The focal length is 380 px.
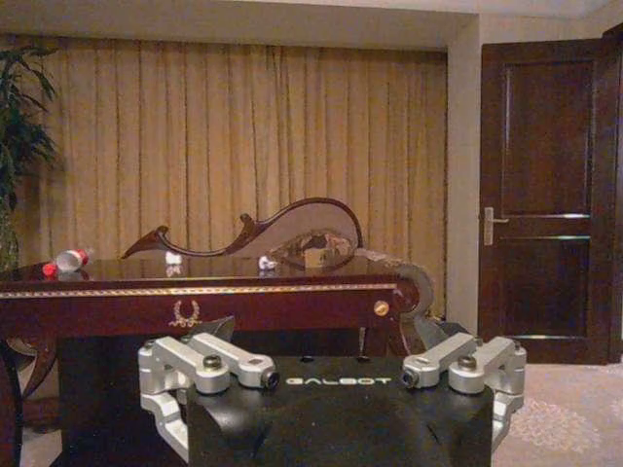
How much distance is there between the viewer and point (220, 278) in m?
1.027

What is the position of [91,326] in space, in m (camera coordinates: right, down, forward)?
(-0.570, 0.238, 0.994)

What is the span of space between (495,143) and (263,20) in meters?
1.741

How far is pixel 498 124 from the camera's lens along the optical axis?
7.706ft

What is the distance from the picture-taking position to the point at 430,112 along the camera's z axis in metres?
3.245

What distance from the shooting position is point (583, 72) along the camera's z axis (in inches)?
89.84

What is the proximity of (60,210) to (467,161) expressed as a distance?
3.040 meters

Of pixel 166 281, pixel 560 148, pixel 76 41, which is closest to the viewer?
pixel 166 281

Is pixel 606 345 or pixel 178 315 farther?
pixel 606 345

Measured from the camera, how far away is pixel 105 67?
2914mm

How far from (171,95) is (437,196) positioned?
2342mm

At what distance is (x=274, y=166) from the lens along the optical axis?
3.104 meters

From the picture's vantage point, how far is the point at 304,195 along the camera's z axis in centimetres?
313.1

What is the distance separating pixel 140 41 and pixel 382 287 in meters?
2.919

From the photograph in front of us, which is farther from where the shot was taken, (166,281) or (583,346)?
(583,346)

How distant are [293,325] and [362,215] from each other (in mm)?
2263

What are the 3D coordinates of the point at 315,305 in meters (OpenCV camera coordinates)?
(0.024, 0.190, 1.049)

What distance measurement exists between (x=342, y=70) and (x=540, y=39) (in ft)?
4.658

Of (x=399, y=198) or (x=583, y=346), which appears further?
(x=399, y=198)

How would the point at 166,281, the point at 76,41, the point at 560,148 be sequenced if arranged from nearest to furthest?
the point at 166,281 → the point at 560,148 → the point at 76,41

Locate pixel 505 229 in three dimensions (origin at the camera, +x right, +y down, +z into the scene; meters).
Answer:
(1.240, -0.045, 2.366)

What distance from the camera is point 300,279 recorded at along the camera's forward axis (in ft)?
3.404

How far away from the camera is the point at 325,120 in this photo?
314.4cm
